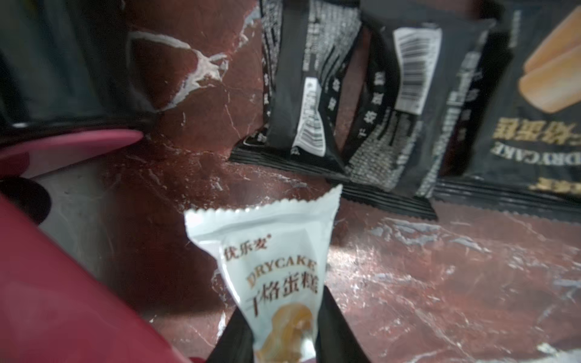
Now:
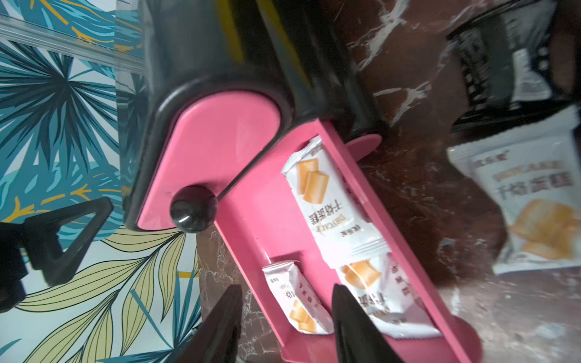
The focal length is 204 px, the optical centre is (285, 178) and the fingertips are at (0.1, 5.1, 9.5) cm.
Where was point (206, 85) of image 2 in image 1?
out of view
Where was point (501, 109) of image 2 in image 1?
[282, 151]
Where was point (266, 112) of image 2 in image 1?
out of view
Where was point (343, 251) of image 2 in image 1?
out of view
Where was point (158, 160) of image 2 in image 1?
out of view
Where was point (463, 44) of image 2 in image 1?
[264, 19]
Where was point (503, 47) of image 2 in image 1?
[297, 62]
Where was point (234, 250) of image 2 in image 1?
out of view
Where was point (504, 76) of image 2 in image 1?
[293, 100]
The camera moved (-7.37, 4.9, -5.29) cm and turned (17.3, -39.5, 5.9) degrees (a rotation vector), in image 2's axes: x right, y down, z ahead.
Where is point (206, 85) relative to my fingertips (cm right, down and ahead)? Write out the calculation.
Match in image 1: out of view, so can't triangulate
Depth by eye ≈ 7.5 cm
Right of the camera ≈ -2.9 cm
Down from the camera ≈ -3.2 cm
From the fingertips = (right, down, depth) - fingertips = (-2.9, -3.2, 7.5) - (0.1, 5.1, 9.5) = (-3.0, -8.3, -2.0) cm
Between the fingers? no
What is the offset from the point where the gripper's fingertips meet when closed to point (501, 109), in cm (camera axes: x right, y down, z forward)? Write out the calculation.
Match in image 1: (282, 151)
Lens distortion: small
Corrected for the turn = (282, 151) rotated by (-17.3, 39.5, -5.9) degrees = (450, 209)
Parallax in y = 209 - 109 = 100 px
Pixels from centre = 209 - 178 = 31 px
Depth = (focal length · move down - pixels from centre · move ahead) / parallax = (204 · 4.9 - 31 · (-5.29)) / 100 = (999.6 - (-163.99)) / 100 = 1163.59 / 100 = 11.6 cm
Right of the camera ≈ 12.4 cm
Down from the camera ≈ -3.7 cm
From the fingertips = (right, down, depth) - fingertips = (12.4, -3.7, 11.6) - (0.1, 5.1, 9.5) = (12.3, -8.8, 2.1) cm
Between the fingers? no
